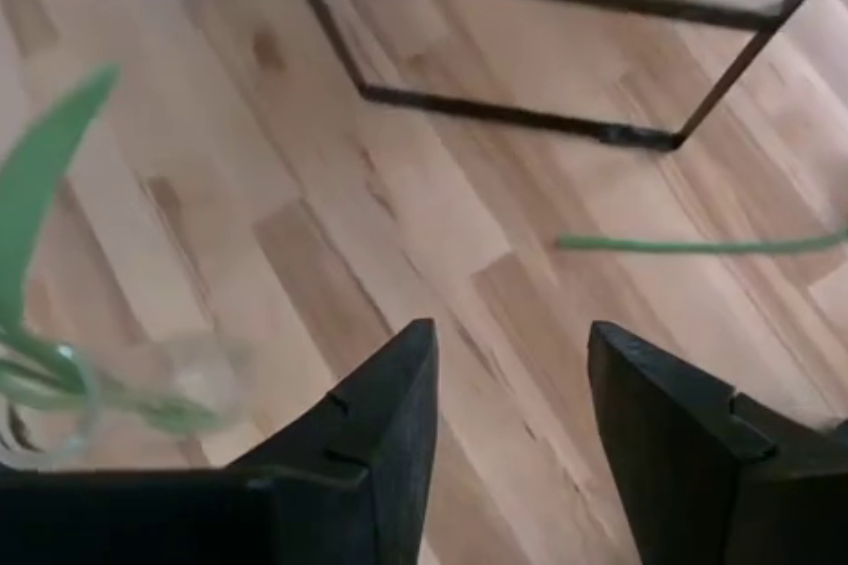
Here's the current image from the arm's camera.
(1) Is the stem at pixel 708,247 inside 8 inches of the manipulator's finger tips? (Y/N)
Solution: N
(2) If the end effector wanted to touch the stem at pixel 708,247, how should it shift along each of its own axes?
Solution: right by 5.3 inches; down by 2.8 inches; forward by 9.1 inches
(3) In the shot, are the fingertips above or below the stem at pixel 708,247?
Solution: below
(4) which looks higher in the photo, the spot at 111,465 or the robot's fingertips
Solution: the robot's fingertips
